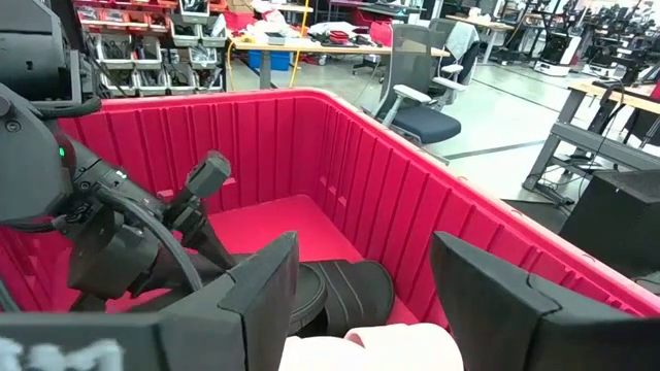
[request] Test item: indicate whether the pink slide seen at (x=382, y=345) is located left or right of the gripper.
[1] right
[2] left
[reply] [1] right
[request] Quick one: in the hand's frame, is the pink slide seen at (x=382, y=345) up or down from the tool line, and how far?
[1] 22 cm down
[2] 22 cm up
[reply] [1] 22 cm down
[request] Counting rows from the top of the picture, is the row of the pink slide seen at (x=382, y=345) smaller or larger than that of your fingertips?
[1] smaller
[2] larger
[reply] [2] larger
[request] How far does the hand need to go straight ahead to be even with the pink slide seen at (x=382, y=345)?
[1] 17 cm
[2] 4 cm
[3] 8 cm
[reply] [1] 17 cm
